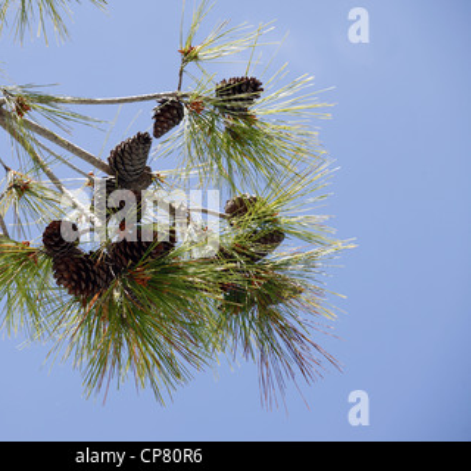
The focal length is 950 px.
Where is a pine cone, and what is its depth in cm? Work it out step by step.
Pixel: (140, 249)
Opposite edges: (109, 258), (175, 239)
Size in the image = sqrt((175 - 109)^2 + (258 - 239)^2) = 69 px
Physical size: about 7.8 cm
Depth = focal length * physical size / size in the image = 950 * 7.8 / 69 = 107.4 cm
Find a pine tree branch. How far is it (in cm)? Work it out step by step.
Pixel: (117, 99)
Opposite edges: (46, 100), (186, 94)
Size in the image = sqrt((186 - 46)^2 + (100 - 94)^2) = 140 px
Physical size: about 16.9 cm
Depth = focal length * physical size / size in the image = 950 * 16.9 / 140 = 114.7 cm
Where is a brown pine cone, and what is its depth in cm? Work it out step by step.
Pixel: (131, 161)
Opposite edges: (125, 187), (137, 133)
Size in the image = sqrt((137 - 125)^2 + (187 - 133)^2) = 55 px
Physical size: about 6.7 cm
Depth = focal length * physical size / size in the image = 950 * 6.7 / 55 = 115.7 cm
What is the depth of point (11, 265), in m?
1.117
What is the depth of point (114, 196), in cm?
112.8
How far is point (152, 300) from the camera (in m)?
1.084
